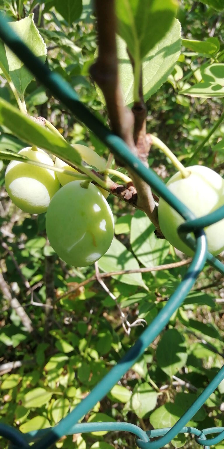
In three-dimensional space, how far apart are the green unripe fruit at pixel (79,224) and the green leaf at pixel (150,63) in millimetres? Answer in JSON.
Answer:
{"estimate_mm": 60}
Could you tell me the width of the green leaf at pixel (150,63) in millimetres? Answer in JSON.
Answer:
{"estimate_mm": 27}
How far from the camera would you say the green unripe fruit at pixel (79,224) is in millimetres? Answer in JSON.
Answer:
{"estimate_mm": 124}
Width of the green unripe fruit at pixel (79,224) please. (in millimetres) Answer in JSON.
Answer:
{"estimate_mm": 23}
